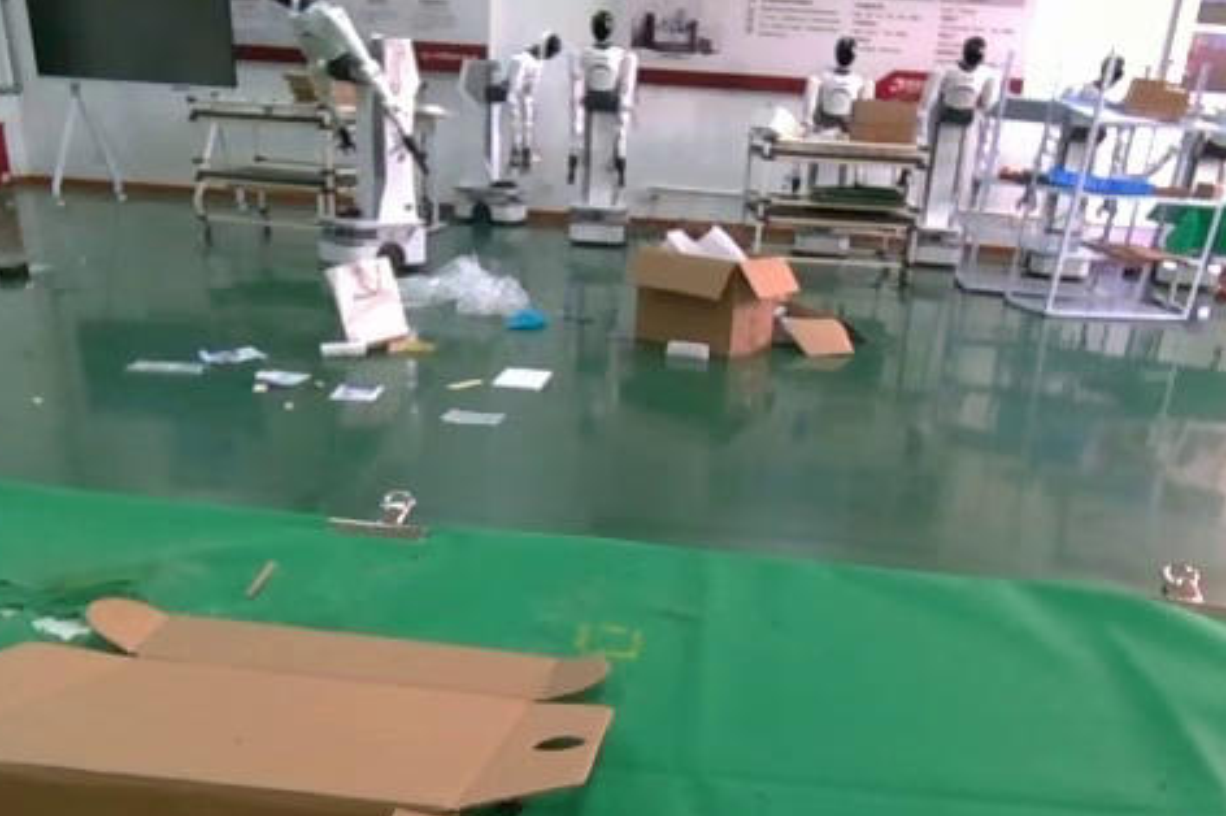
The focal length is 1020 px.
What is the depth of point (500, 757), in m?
0.459
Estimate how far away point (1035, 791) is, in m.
0.520
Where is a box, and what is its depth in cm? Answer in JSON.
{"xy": [707, 302], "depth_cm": 401.5}
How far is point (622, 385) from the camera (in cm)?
371.7
